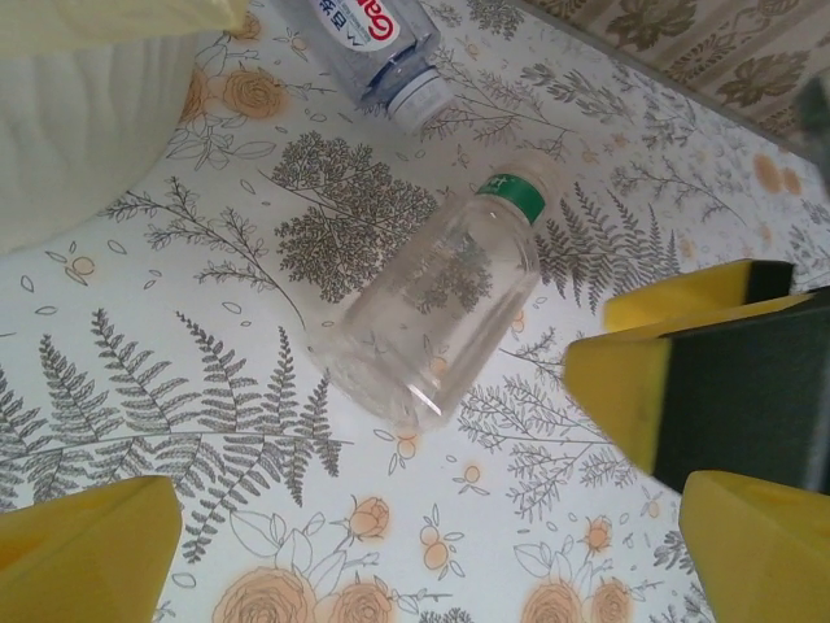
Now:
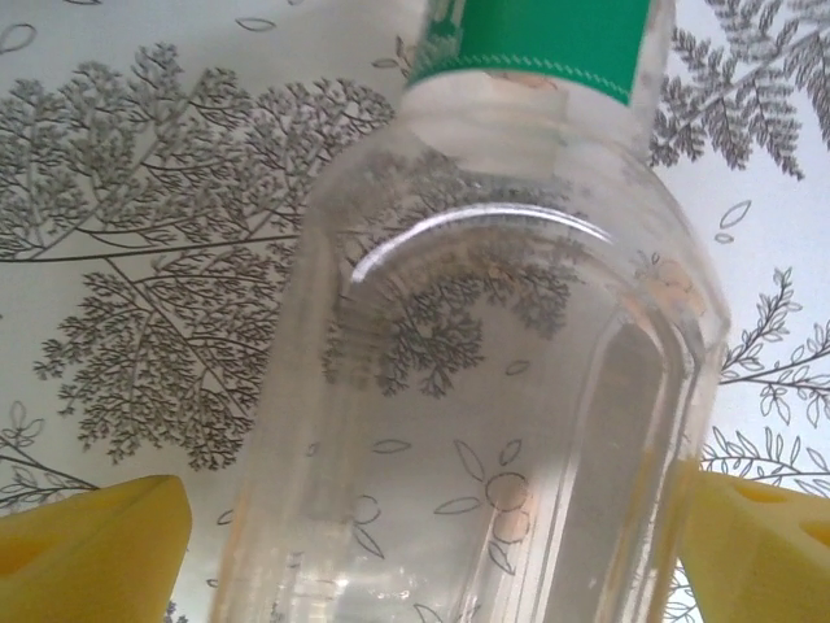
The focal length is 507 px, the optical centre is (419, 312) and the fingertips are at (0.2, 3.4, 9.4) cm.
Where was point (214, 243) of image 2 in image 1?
[361, 219]
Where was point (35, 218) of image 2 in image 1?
[299, 177]
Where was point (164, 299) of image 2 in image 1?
[335, 229]
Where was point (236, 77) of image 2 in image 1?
[389, 169]
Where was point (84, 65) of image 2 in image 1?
[338, 138]
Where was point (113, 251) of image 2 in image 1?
[323, 203]
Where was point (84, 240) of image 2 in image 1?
[314, 194]
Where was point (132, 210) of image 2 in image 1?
[336, 193]
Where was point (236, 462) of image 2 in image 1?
[339, 303]
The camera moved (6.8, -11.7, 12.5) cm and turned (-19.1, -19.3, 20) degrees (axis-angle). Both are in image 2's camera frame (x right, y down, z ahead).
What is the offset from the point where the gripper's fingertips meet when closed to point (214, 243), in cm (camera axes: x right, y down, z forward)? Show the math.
In image 1: (361, 219)
Lens distortion: small
Corrected for the turn = (361, 219) rotated by (19.1, 19.3, -20) degrees = (470, 24)
Shift in x = 470 − 214 = 256 px
Pixels from centre = 470 − 419 = 51 px
Depth = (focal length × move right − pixels from centre × move ahead) ÷ shift = (507 × 6.8 − 51 × 12.5) ÷ 256 = (3447.6 − 637.5) ÷ 256 = 2810.1 ÷ 256 = 11.0 cm
Right of the camera = (x − centre x) × depth ÷ focal length = (214 − 419) × 11.0 ÷ 507 = -4.4 cm
Down from the camera = (y − centre y) × depth ÷ focal length = (243 − 312) × 11.0 ÷ 507 = -1.5 cm
Offset = (right, down, depth) − fingertips = (-4.4, -1.5, 11.0) − (0.2, 3.4, 9.4) = (-4.6, -4.9, 1.6) cm
Between the fingers? no
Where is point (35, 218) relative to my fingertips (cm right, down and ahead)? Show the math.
In image 1: (299, 177)
Lens distortion: small
Corrected for the turn = (299, 177) rotated by (19.1, 19.3, -20) degrees = (391, 10)
Shift in x = 391 − 35 = 356 px
Pixels from centre = 391 − 419 = -28 px
Depth = (focal length × move right − pixels from centre × move ahead) ÷ shift = (507 × 6.8 − (-28) × 12.5) ÷ 356 = (3447.6 − (-350)) ÷ 356 = 3797.6 ÷ 356 = 10.7 cm
Right of the camera = (x − centre x) × depth ÷ focal length = (35 − 419) × 10.7 ÷ 507 = -8.1 cm
Down from the camera = (y − centre y) × depth ÷ focal length = (218 − 312) × 10.7 ÷ 507 = -2.0 cm
Offset = (right, down, depth) − fingertips = (-8.1, -2.0, 10.7) − (0.2, 3.4, 9.4) = (-8.3, -5.4, 1.3) cm
Between the fingers? no
